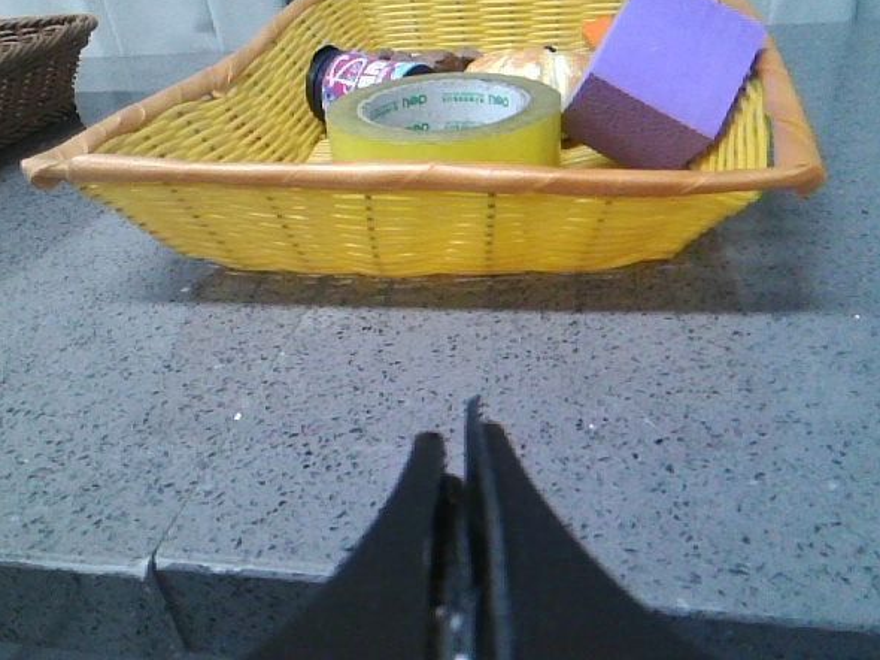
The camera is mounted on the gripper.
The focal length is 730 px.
> If the camera image is displayed rotated a half-turn, which side, right or left, would the purple block @ (652, 100) be on relative to the tape @ (443, 115)?
left
> Relative to the yellow basket @ (294, 220), is the camera's pointing error a rightward one?
yes
> If a gripper meant to grasp the leftmost of the purple block @ (652, 100) or the tape @ (443, 115) in the image slipped onto the other one, which did it end up grasping?
the purple block
